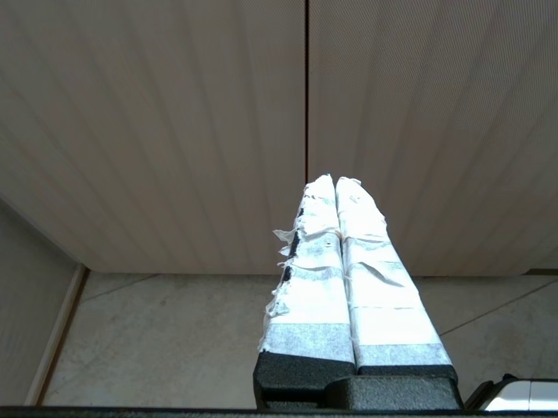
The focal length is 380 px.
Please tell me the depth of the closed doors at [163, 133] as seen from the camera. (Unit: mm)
The camera is separated from the closed doors at [163, 133] by 418 mm.
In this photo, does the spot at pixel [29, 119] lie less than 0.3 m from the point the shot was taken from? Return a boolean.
False
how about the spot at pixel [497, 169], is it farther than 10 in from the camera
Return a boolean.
True
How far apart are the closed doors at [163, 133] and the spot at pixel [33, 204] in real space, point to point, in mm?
In the real scene, the closed doors at [163, 133] and the spot at pixel [33, 204] are separated by 278 mm, point to point.
